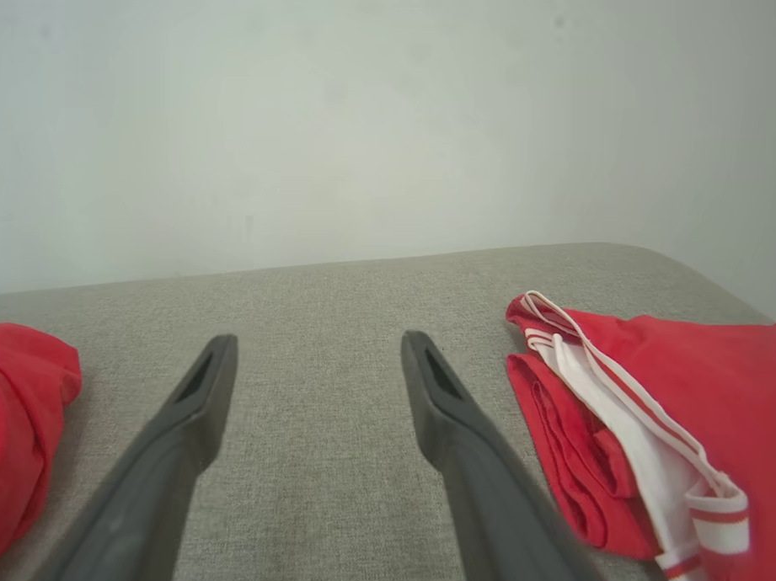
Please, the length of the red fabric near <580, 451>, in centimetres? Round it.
around 9 cm

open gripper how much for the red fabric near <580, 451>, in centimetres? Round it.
around 3 cm

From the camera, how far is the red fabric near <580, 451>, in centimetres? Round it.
around 19 cm

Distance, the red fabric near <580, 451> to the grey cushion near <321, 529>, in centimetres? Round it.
around 12 cm

